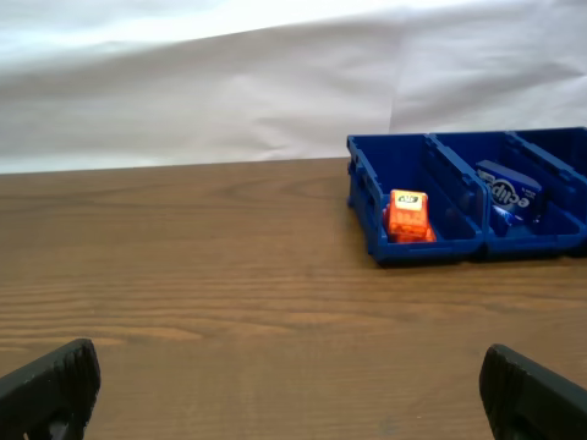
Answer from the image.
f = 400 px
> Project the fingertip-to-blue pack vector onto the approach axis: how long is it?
about 13.1 inches
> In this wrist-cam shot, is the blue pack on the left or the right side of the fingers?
right
